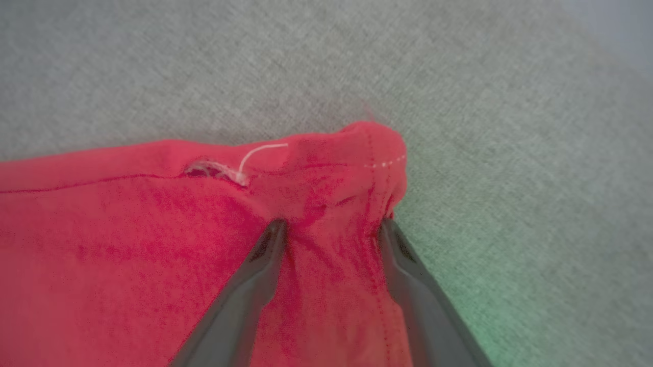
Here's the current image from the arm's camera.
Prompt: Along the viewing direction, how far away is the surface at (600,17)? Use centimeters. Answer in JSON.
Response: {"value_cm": 10.2}

